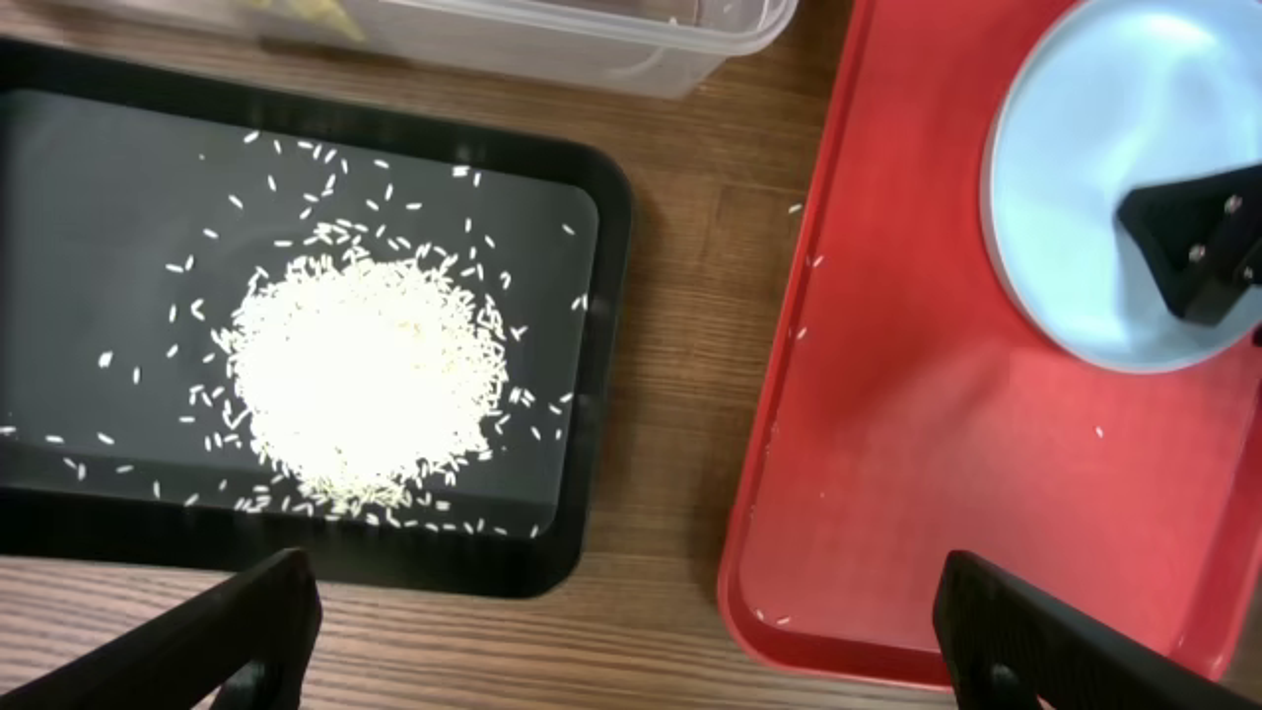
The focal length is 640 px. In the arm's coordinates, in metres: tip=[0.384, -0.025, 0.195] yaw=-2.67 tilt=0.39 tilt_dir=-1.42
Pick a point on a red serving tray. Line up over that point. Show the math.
Red serving tray: pixel (931, 452)
Where the gripper would land: (572, 390)
Error right in the image: about 0.184 m
Error up in the image: about -0.033 m
Image right, in the arm's axes = (cos(yaw), sin(yaw)) = (cos(-2.67), sin(-2.67)) = (-0.891, -0.454)
Image up, in the arm's axes = (-sin(yaw), cos(yaw)) = (0.454, -0.891)
Move = error right * image right + error up * image up = 0.184 * (-0.891, -0.454) + (-0.033) * (0.454, -0.891) = (-0.179, -0.054) m
Goal = tip + move = (0.384, -0.025) + (-0.179, -0.054) = (0.205, -0.079) m
Distance to move = sqrt((-0.179)^2 + (-0.054)^2) = 0.187 m
Lined up already (within 0.02 m)? 0.187 >= 0.02, so no
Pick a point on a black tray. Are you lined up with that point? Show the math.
Black tray: pixel (89, 235)
Where the gripper would land: (572, 390)
Error right in the image: about -0.199 m
Error up in the image: about 0.066 m
Image right, in the arm's axes = (cos(yaw), sin(yaw)) = (cos(-2.67), sin(-2.67)) = (-0.891, -0.454)
Image up, in the arm's axes = (-sin(yaw), cos(yaw)) = (0.454, -0.891)
Move = error right * image right + error up * image up = -0.199 * (-0.891, -0.454) + 0.066 * (0.454, -0.891) = (0.207, 0.032) m
Goal = tip + move = (0.384, -0.025) + (0.207, 0.032) = (0.591, 0.007) m
Distance to move = sqrt(0.207^2 + 0.032^2) = 0.209 m
Lined up (within 0.02 m)? 0.209 >= 0.02, so no
